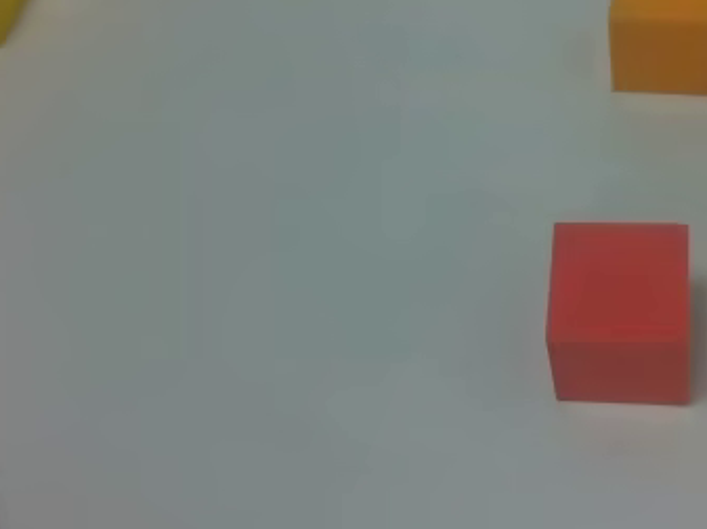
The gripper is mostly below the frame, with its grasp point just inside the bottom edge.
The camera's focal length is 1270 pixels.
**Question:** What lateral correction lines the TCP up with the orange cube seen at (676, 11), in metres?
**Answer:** right by 0.095 meters

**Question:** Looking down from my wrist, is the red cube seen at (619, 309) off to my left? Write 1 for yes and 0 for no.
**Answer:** 0

